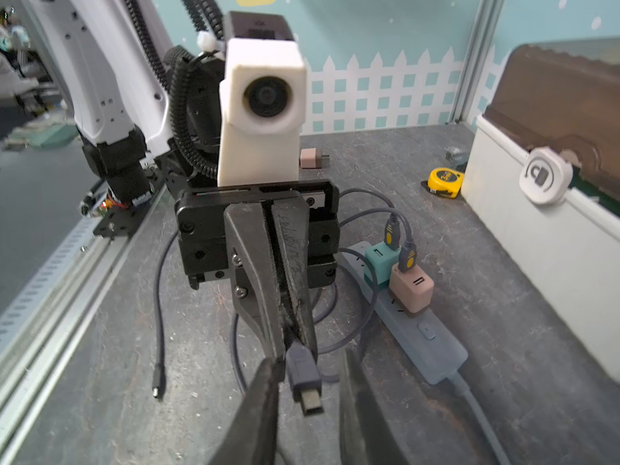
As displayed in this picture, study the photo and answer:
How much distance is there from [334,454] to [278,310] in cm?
20.6

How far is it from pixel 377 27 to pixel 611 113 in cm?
53.3

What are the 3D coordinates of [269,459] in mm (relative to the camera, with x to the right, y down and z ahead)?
(-11, 56, 75)

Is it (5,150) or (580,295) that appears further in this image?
(5,150)

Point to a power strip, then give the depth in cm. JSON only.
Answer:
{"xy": [418, 329], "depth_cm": 30.1}

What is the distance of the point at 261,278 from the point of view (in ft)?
0.41

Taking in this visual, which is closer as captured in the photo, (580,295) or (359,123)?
(580,295)

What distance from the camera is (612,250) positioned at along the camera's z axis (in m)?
0.25

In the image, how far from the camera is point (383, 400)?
11.04 inches

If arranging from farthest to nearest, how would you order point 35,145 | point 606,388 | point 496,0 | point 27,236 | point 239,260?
point 35,145 → point 496,0 → point 27,236 → point 606,388 → point 239,260

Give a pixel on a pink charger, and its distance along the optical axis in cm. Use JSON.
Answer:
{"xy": [412, 288], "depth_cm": 28.4}

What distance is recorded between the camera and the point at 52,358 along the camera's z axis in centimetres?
32.2

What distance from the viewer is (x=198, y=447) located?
10.18 inches

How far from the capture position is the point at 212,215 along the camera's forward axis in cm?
15.5

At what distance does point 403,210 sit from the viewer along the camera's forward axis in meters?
0.48

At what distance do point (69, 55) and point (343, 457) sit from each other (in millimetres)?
424

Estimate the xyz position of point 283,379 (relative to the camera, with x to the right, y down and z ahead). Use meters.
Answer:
(-0.010, 0.051, 0.106)

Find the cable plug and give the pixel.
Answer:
(304, 382)

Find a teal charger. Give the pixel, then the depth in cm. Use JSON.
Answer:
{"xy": [377, 261], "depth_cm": 31.0}

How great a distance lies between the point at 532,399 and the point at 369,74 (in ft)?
2.24

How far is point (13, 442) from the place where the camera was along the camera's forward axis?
0.27 m
